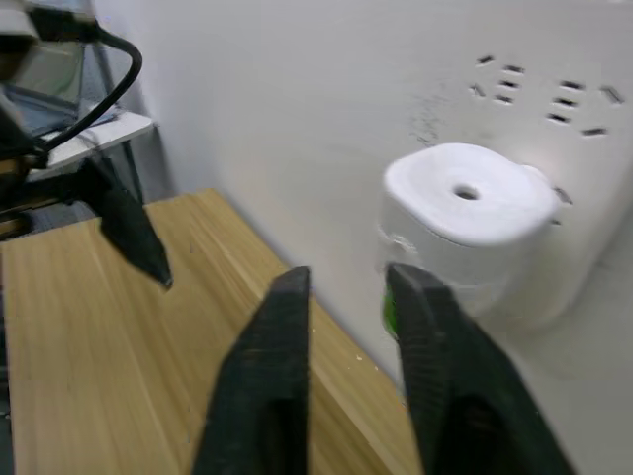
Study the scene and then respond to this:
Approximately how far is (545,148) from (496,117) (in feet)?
0.087

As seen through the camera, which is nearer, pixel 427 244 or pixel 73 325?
pixel 427 244

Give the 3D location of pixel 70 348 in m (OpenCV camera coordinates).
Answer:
(-0.235, 0.108, 0.371)

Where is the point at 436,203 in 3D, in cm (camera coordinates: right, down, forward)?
(4.4, -1.2, 13.8)

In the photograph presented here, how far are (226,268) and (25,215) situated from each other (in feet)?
0.912

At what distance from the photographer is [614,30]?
0.419 feet

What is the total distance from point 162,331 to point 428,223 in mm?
339

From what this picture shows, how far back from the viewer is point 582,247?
15.9cm

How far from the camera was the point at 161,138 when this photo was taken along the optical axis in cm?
90.2

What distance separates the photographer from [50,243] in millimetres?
501

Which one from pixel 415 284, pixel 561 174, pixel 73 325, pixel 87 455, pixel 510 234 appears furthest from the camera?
pixel 73 325

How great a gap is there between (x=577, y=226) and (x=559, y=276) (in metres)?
0.026

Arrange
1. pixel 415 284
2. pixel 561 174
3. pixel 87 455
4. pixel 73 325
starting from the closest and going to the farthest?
pixel 415 284, pixel 561 174, pixel 87 455, pixel 73 325

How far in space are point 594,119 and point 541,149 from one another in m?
0.023

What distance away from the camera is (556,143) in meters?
0.155

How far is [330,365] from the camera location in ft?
1.213

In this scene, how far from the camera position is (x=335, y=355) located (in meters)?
0.379

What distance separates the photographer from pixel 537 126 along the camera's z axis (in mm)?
159

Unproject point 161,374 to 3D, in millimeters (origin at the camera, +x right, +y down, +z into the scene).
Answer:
(-140, 126, 353)

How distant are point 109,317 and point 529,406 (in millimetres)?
427

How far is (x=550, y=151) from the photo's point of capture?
0.516 ft

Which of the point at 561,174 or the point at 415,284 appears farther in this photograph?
the point at 561,174
